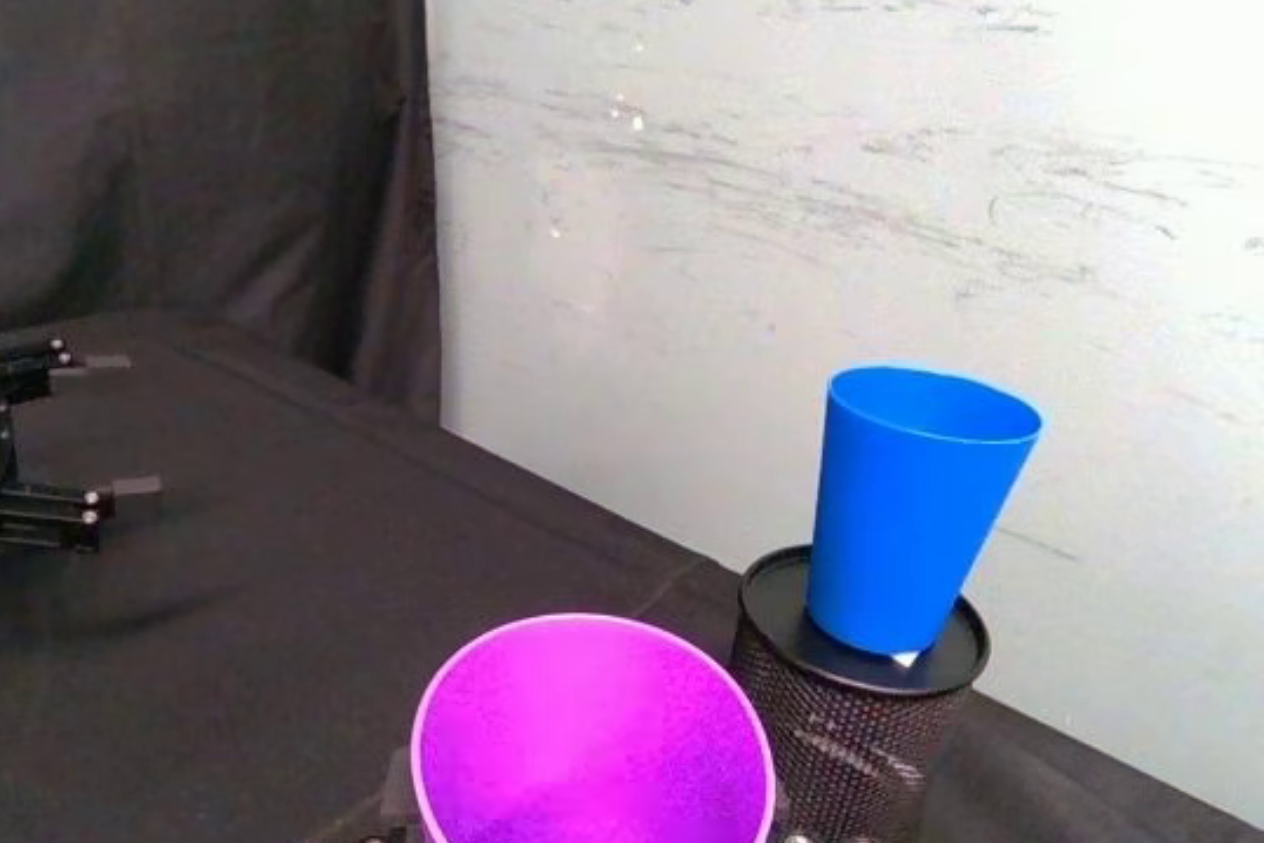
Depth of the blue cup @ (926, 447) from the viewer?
The depth is 262 millimetres.
